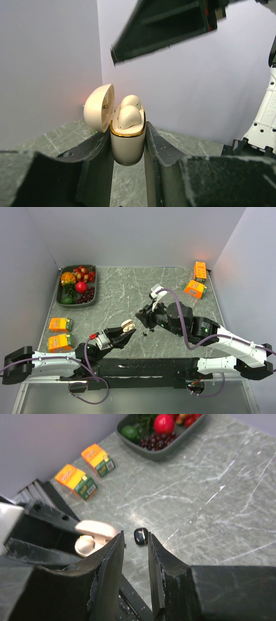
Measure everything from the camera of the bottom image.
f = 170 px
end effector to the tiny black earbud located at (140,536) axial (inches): 8
